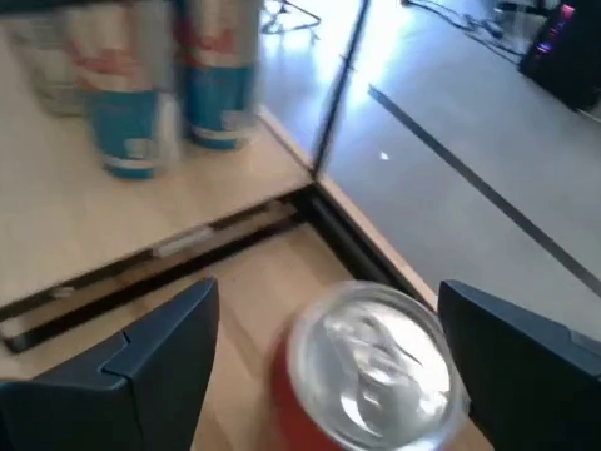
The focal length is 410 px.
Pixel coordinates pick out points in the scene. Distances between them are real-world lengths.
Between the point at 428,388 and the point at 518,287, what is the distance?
1.526 metres

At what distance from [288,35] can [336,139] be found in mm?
891

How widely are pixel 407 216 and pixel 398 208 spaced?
0.155 feet

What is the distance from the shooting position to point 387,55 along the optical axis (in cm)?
236.5

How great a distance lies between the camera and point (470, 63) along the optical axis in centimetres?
247.2

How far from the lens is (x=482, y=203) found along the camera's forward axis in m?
1.690

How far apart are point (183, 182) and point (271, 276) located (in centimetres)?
8.6

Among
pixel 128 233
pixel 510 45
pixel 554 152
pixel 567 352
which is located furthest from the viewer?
pixel 510 45

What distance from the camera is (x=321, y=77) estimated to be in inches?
82.18

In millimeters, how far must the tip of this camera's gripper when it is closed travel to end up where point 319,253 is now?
190

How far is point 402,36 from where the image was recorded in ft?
8.357

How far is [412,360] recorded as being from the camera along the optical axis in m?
0.127

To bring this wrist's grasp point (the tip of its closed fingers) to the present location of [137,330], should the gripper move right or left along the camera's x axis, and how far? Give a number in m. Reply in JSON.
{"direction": "left", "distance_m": 0.040}

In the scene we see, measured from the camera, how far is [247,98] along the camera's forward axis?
257 mm

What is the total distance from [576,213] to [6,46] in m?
2.027

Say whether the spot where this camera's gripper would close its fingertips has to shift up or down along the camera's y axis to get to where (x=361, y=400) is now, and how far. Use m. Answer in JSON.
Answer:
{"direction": "down", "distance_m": 0.031}

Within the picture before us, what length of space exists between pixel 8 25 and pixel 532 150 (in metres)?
2.216

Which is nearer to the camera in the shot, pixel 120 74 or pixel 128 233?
pixel 120 74

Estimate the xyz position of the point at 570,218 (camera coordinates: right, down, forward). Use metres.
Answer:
(1.156, -0.030, 1.726)

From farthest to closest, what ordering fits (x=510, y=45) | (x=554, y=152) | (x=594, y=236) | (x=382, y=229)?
(x=510, y=45) → (x=554, y=152) → (x=594, y=236) → (x=382, y=229)

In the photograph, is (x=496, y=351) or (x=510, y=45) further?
(x=510, y=45)

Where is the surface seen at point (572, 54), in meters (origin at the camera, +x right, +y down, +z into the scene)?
(1.527, -0.959, 2.258)

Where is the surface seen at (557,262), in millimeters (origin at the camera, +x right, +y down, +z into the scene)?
(990, 142, 1550)

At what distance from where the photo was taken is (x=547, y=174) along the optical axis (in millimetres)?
1891

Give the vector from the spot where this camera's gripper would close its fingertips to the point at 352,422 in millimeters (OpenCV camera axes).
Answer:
(4, 36, 4)

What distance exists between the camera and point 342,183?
163.7 centimetres

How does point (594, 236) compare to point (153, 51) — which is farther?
point (594, 236)
